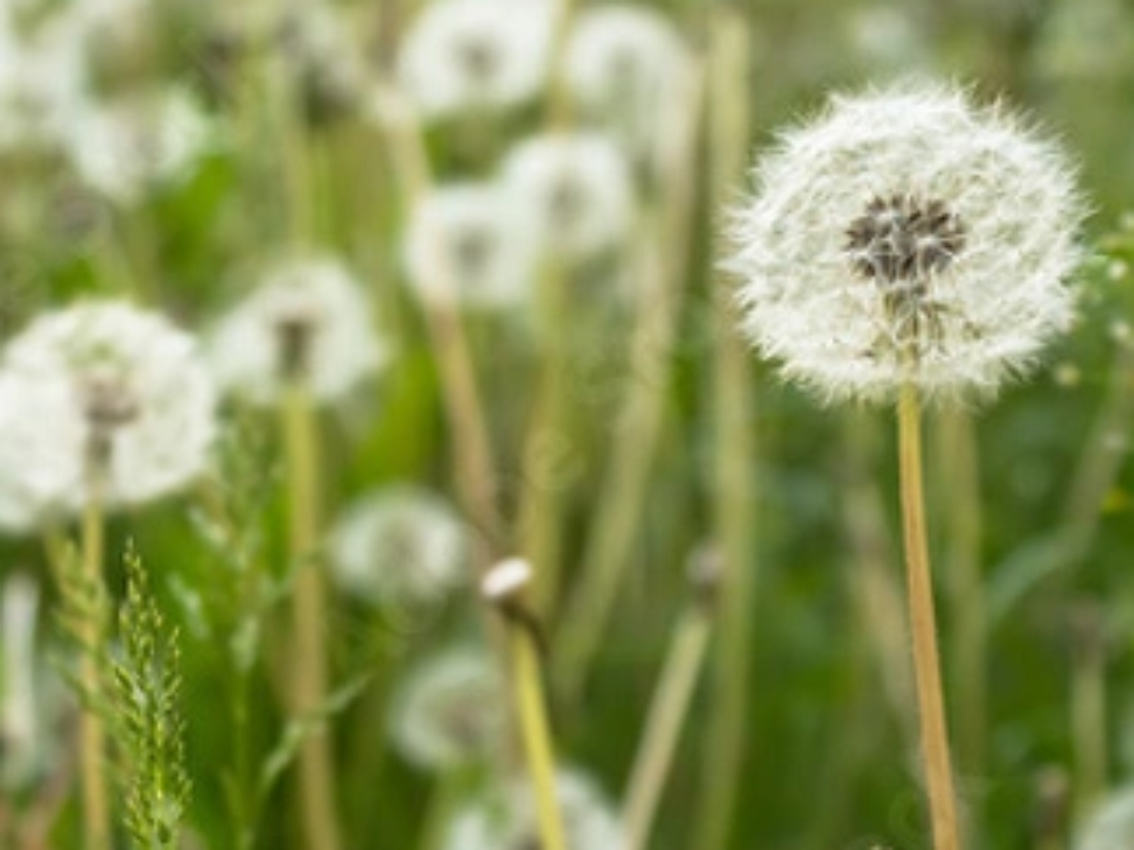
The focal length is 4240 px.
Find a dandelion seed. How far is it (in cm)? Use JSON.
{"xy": [908, 246], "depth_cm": 54.8}
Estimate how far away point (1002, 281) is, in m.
0.55
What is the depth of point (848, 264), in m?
0.55
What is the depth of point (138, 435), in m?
0.73
